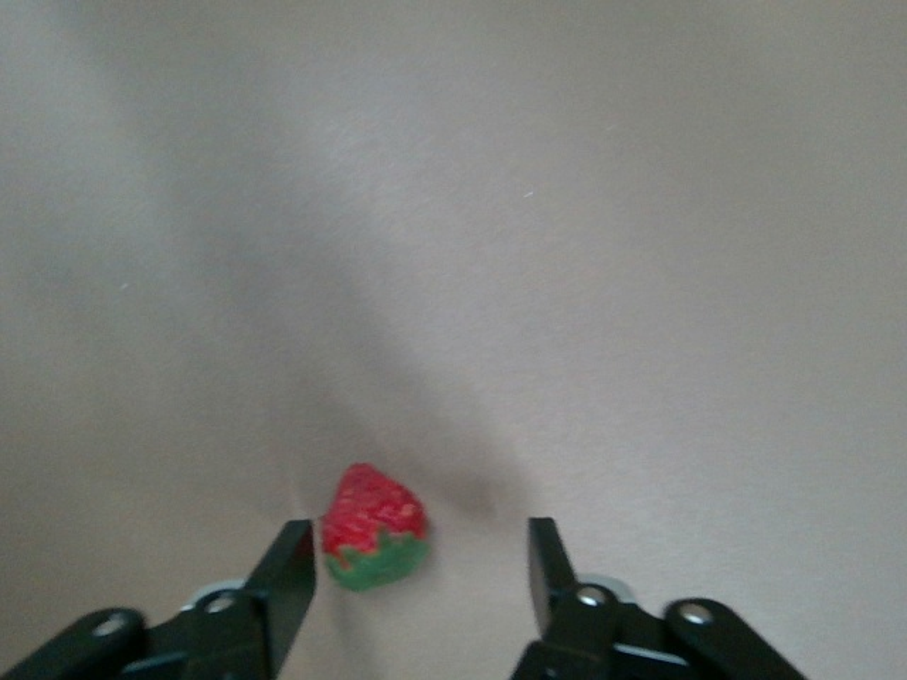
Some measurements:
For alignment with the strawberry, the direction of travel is left.
